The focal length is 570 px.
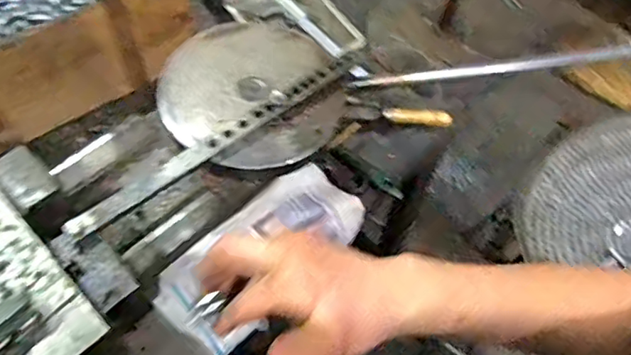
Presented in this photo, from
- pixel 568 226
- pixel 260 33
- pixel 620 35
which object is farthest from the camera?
pixel 620 35

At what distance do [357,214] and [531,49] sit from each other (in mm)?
1586

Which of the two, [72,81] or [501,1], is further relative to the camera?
[501,1]

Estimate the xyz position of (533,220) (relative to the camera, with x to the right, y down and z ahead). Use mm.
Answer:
(287, 57, 747)

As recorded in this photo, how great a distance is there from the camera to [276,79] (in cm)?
59.3

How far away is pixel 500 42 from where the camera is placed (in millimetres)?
1970

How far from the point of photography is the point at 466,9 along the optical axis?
1.892 metres

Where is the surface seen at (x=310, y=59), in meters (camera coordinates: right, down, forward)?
(-0.005, -0.126, 0.608)

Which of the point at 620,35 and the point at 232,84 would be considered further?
the point at 620,35

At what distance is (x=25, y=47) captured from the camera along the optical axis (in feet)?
1.964

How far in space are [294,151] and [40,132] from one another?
326 millimetres

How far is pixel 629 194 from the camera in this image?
2.549 feet

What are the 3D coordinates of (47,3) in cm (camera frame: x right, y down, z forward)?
(-35.8, -23.3, 75.9)

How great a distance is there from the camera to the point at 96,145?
579 millimetres

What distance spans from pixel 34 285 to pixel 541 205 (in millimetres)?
617

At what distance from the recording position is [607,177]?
78.8cm

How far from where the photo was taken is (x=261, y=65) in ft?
1.977

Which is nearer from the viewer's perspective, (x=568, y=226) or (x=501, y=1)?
(x=568, y=226)

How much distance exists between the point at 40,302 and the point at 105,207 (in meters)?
0.116

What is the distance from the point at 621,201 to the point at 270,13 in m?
0.553

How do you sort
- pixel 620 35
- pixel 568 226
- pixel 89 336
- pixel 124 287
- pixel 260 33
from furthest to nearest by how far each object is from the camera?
pixel 620 35, pixel 568 226, pixel 260 33, pixel 124 287, pixel 89 336

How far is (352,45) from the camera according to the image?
76.8cm

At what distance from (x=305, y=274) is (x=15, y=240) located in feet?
0.825
